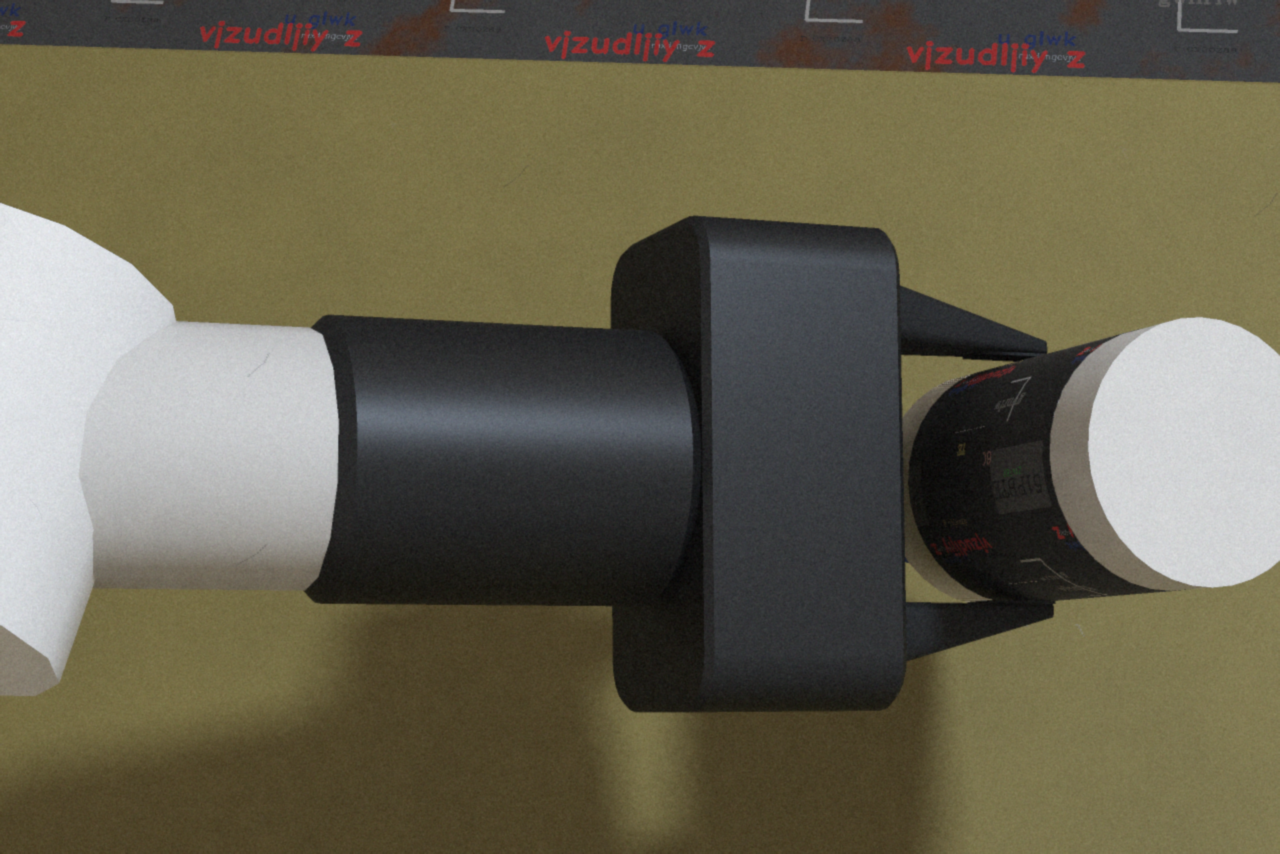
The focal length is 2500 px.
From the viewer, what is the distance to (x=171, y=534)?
47.0 centimetres

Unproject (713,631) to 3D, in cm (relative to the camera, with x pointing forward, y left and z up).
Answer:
(49.9, -1.5, -4.1)

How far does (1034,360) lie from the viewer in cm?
54.0

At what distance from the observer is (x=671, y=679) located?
515mm

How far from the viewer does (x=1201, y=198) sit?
701mm

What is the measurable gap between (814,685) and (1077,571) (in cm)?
6.0

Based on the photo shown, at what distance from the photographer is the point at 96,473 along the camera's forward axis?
46.1cm

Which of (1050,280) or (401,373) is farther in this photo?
(1050,280)

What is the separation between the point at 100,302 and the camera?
18.34 inches

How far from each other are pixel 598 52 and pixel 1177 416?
1.20 metres

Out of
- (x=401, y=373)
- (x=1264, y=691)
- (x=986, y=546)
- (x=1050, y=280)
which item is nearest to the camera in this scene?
(x=401, y=373)

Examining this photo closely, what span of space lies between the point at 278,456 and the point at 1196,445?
0.597ft

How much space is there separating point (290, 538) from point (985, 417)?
0.15 metres

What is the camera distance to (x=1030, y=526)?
1.699 feet

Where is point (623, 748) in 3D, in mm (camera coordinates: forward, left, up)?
(651, 4, -84)

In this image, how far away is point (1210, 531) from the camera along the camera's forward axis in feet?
1.64
